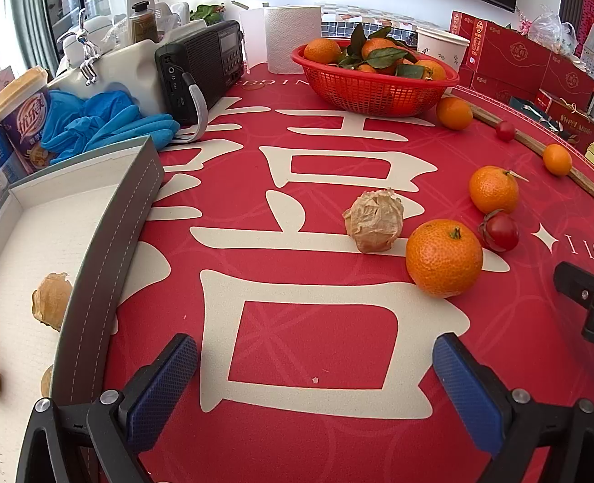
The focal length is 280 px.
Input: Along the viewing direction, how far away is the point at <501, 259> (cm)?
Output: 13.0 centimetres
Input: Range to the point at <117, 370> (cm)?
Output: 10.3 centimetres
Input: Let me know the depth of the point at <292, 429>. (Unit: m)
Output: 0.089 metres
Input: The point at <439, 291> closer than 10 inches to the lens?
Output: Yes
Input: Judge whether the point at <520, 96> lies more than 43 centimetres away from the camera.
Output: Yes
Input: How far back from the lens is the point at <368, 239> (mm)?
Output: 126 millimetres
